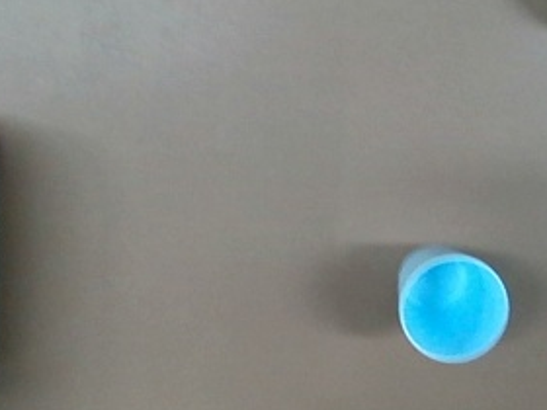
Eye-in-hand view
* **depth of the point at (327, 245) (metres):** 0.616
* **the point at (18, 393) distance from viewpoint (metres):** 0.646
* **the point at (327, 245)–the point at (309, 137) distance (metres):** 0.088
* **the point at (100, 375) depth (metres):** 0.641
* **estimated depth of the point at (317, 360) (metres):** 0.632
* **the point at (309, 137) distance from lens (metres):** 0.602
* **the point at (510, 264) depth estimate (metres):** 0.613
* **direct distance the point at (100, 375)–the point at (510, 264) (metres):** 0.352
